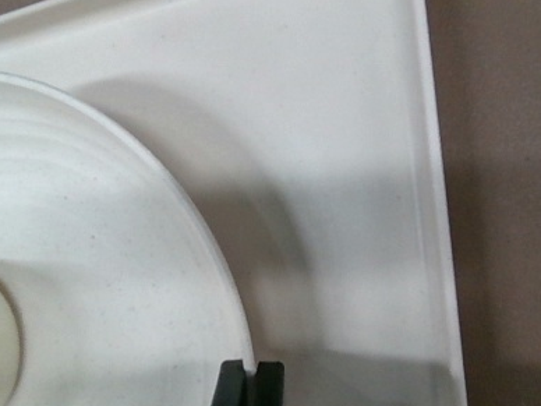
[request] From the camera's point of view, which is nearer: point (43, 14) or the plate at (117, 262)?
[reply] the plate at (117, 262)
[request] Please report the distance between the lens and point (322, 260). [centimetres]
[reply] roughly 16.4 cm
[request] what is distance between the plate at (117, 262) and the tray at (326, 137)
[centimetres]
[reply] roughly 7.7 cm
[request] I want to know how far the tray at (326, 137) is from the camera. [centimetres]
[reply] roughly 16.2 cm
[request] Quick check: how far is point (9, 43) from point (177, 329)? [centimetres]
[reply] roughly 13.7 cm
